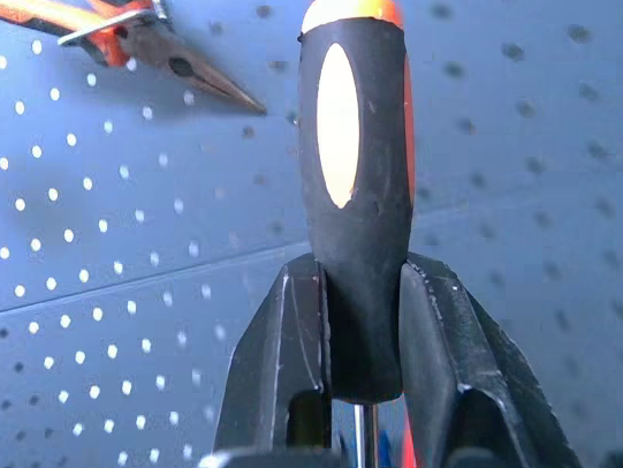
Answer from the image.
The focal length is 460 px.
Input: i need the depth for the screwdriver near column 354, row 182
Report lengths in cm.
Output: 8.4 cm
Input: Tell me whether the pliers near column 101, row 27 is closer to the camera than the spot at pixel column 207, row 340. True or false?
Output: true
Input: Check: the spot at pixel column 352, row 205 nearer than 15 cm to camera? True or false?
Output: true
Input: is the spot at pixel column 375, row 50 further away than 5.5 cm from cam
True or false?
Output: true
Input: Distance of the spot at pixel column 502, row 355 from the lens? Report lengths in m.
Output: 0.067 m
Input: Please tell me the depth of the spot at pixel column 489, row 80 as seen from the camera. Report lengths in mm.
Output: 183 mm
